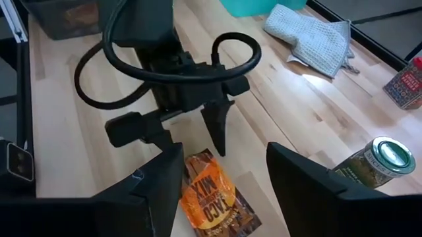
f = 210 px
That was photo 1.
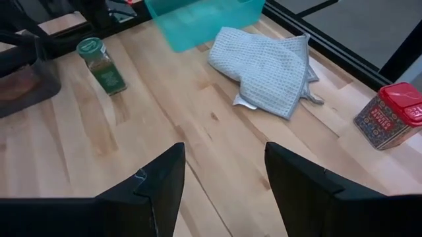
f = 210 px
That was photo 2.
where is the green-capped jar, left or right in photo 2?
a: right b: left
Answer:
b
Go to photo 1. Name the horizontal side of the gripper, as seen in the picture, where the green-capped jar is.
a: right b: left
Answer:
a
